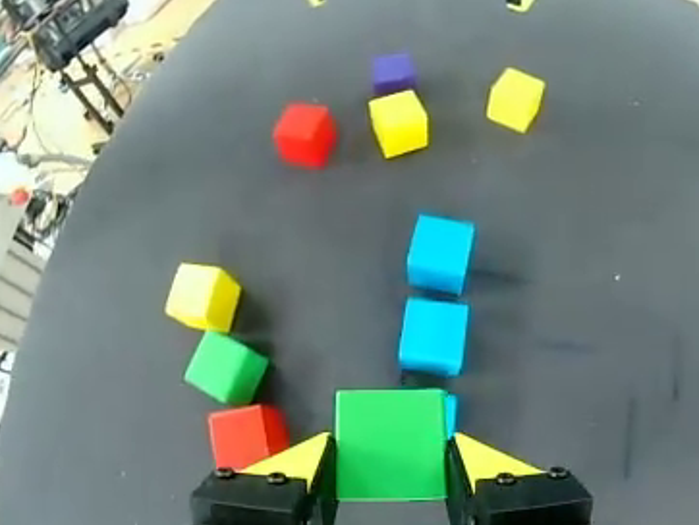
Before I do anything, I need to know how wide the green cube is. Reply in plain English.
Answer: Roughly 2.9cm.
